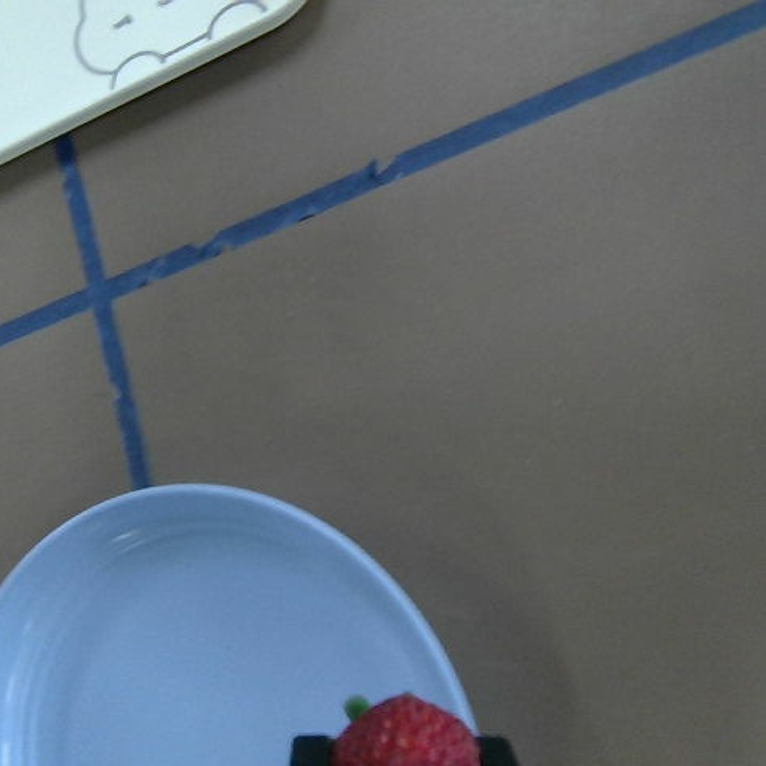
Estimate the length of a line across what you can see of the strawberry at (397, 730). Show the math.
Physical size ~ 2.4 cm
Endpoints: (345, 730), (468, 730)
Size in pixels = 468 - 345 = 123 px
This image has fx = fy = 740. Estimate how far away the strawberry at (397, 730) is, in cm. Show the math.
Distance = focal length * physical size / size in pixels = 740 * 2.4 / 123 = 14.4 cm
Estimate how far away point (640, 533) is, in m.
0.240
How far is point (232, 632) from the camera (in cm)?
27.5
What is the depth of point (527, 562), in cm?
25.0
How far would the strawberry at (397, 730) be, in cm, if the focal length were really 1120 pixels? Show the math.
Distance = focal length * physical size / size in pixels = 1120 * 2.4 / 123 = 21.9 cm
